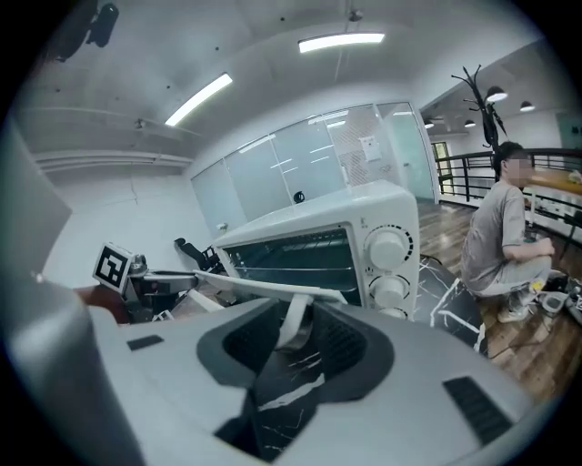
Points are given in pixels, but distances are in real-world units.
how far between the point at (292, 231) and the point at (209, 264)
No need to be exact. about 3.1m
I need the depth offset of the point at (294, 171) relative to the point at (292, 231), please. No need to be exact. about 2.3m
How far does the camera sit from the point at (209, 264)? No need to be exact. about 2.6m
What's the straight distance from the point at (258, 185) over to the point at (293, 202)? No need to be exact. about 0.8m
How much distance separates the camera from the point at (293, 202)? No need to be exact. about 2.7m
